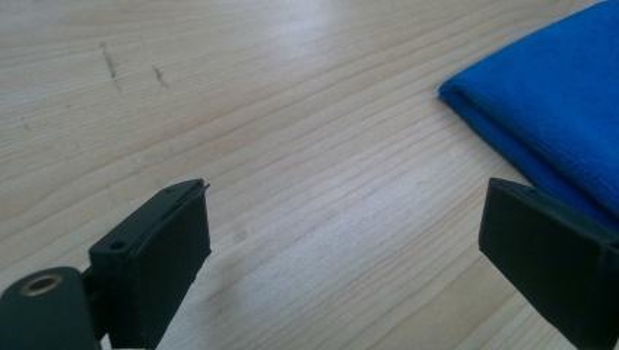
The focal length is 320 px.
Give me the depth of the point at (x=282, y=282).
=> 12.3 cm
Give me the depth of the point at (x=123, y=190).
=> 13.6 cm
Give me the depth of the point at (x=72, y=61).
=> 16.9 cm
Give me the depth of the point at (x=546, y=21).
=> 23.2 cm
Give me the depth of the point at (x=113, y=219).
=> 12.9 cm
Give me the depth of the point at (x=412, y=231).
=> 13.9 cm
